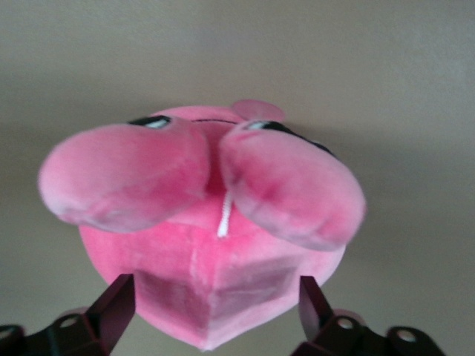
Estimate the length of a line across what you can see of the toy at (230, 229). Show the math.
True size ≈ 13.5 cm
Edges: (143, 118), (291, 307)
Size in the image = √((291 - 143)² + (307 - 118)²) = 240 px
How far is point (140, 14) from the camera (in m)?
0.220
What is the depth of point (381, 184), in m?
0.261
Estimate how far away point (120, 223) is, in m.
0.105
